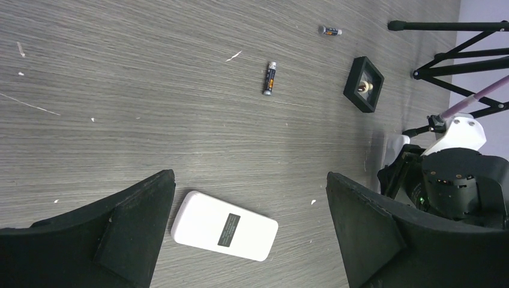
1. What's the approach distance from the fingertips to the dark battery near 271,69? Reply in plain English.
Around 196 millimeters forward.
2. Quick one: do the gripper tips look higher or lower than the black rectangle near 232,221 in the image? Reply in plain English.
The gripper tips are higher in the image.
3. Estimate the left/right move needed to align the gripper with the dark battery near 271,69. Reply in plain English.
That's 24 millimeters to the right.
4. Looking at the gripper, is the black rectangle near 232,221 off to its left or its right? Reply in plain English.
Left.
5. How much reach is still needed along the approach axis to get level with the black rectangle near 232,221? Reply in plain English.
Something like 41 millimeters.
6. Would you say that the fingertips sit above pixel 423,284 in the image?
Yes.
